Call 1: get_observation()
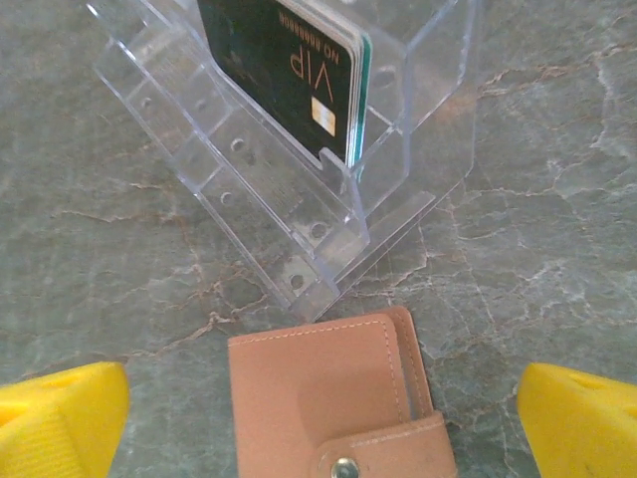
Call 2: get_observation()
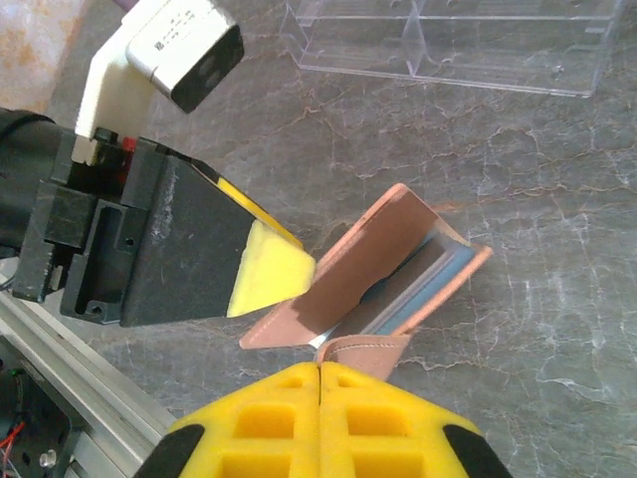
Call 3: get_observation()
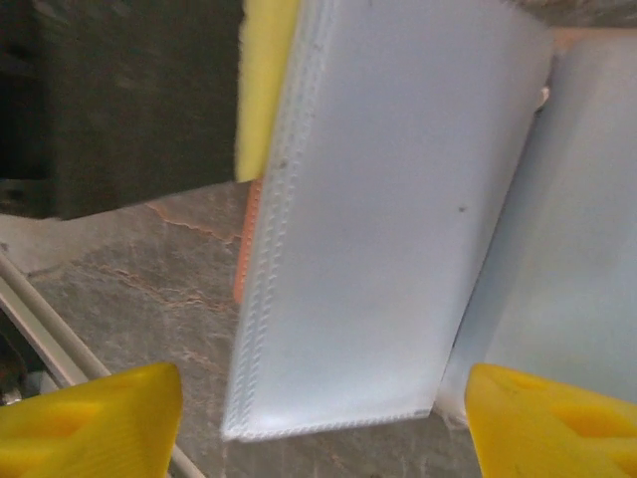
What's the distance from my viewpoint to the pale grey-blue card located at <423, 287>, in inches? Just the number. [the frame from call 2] 6
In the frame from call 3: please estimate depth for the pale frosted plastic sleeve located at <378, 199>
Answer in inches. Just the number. 3
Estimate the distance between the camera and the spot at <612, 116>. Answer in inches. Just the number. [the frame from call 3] 4
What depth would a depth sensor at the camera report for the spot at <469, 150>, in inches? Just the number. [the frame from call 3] 3
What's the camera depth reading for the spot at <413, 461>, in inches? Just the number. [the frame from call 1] 5
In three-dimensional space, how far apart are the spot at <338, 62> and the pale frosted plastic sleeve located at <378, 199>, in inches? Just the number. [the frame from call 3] 1
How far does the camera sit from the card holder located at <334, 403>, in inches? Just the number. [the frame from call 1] 6
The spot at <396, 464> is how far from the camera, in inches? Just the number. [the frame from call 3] 5
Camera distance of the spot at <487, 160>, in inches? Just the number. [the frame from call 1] 7
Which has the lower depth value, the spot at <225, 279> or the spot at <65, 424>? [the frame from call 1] spot at <65, 424>
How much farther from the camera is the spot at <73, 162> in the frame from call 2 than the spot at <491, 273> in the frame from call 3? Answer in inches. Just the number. 1
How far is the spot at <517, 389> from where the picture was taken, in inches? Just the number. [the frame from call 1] 6
